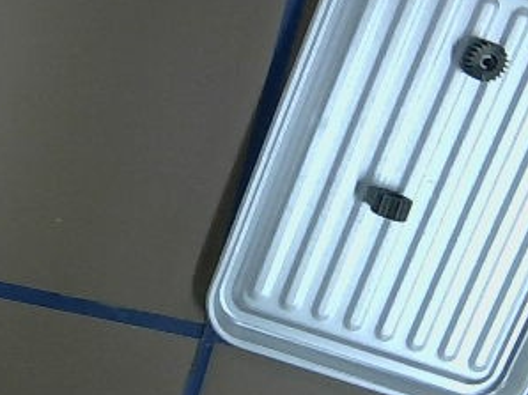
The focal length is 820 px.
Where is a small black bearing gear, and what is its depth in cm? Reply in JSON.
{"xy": [486, 57], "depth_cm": 44.6}
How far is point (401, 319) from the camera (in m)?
0.482
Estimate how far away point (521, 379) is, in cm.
48.7
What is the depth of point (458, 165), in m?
0.463
